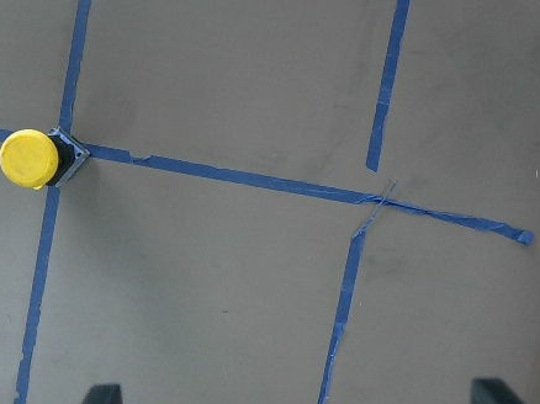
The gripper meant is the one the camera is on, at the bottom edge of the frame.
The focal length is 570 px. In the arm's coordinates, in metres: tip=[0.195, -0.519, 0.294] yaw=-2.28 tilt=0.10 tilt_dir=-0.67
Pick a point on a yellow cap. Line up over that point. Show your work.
Yellow cap: at (27, 155)
Where the gripper would land: (271, 260)
Offset right in the picture ≈ -0.159 m
Offset up in the picture ≈ 0.082 m
Picture right, in the arm's axes = (cos(yaw), sin(yaw)) = (cos(-2.28), sin(-2.28)) = (-0.651, -0.759)
Picture up, in the arm's axes = (-sin(yaw), cos(yaw)) = (0.759, -0.651)
Move = offset right × picture right + offset up × picture up = -0.159 × (-0.651, -0.759) + 0.082 × (0.759, -0.651) = (0.166, 0.067) m
Target = tip + move = (0.195, -0.519) + (0.166, 0.067) = (0.361, -0.452) m
Length of the move = √(0.166² + 0.067²) = 0.179 m
Already lined up (within 0.02 m)? 0.179 ≥ 0.02, so no
